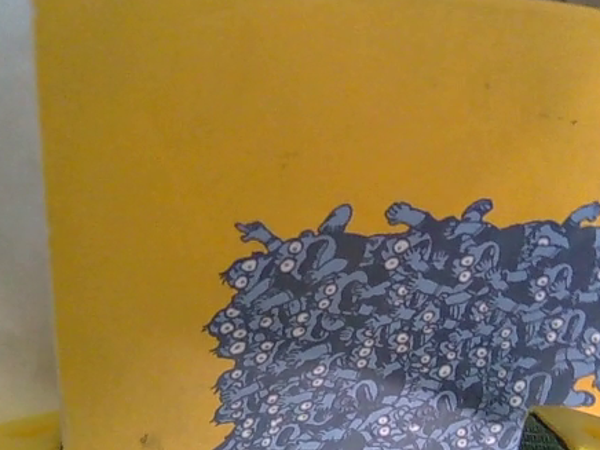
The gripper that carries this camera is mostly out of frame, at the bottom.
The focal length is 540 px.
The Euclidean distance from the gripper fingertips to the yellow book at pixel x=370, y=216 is 0.044 m.
